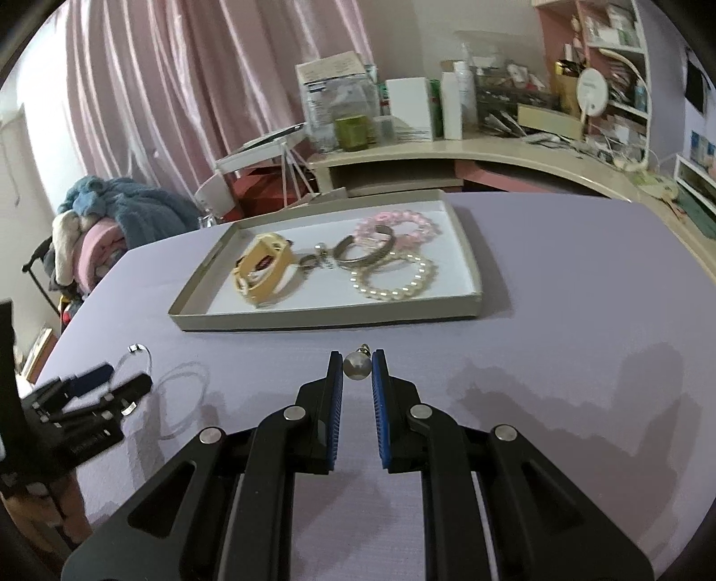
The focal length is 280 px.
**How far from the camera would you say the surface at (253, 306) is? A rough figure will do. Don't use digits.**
Twenty-six centimetres.

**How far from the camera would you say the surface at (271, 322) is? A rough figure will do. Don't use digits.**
Twenty-two centimetres.

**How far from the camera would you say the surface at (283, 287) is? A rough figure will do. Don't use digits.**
Twenty-eight centimetres.

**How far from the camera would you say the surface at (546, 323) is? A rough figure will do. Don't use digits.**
Eighteen centimetres.

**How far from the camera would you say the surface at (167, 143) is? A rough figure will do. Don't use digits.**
Eighty-seven centimetres.

